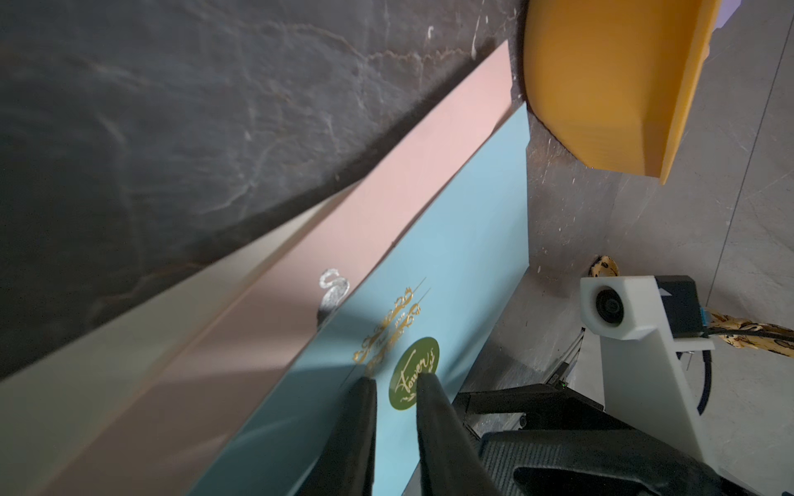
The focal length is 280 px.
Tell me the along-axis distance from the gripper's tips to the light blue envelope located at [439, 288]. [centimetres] Something like 3.3 centimetres.
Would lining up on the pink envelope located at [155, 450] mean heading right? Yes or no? no
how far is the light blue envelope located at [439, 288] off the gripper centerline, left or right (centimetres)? That's 1.8 centimetres right.
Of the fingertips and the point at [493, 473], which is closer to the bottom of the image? The point at [493, 473] is closer to the bottom edge than the fingertips.
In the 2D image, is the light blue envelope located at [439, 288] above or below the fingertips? In the 2D image, the light blue envelope located at [439, 288] is above the fingertips.
